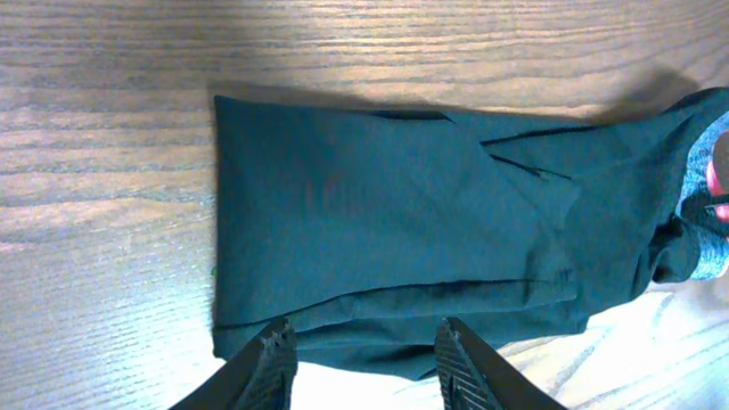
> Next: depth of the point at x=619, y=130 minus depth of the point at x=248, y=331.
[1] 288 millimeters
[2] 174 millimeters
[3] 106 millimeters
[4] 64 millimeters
[3] 106 millimeters
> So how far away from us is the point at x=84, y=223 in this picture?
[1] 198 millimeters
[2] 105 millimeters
[1] 198 millimeters
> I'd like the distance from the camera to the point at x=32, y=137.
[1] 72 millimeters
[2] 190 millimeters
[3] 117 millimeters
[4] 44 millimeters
[2] 190 millimeters
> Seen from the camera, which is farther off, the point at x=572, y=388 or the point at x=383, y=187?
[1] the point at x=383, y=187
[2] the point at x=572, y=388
[2] the point at x=572, y=388
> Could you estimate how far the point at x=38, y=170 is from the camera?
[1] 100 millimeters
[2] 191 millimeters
[2] 191 millimeters
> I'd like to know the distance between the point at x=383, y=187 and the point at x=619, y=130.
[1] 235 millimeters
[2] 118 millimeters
[1] 235 millimeters
